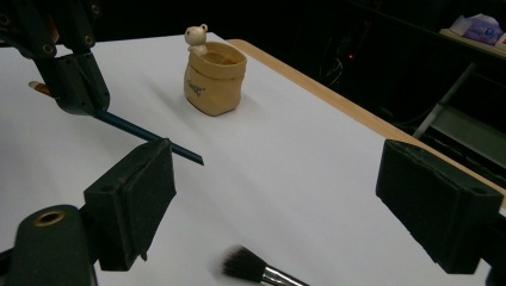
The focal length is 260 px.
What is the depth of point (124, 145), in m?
0.282
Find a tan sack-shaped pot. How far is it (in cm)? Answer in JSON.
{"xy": [215, 84], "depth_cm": 32.8}
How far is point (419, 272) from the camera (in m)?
0.234
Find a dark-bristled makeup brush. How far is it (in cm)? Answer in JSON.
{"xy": [245, 265], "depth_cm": 19.2}
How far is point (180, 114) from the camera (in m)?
0.346
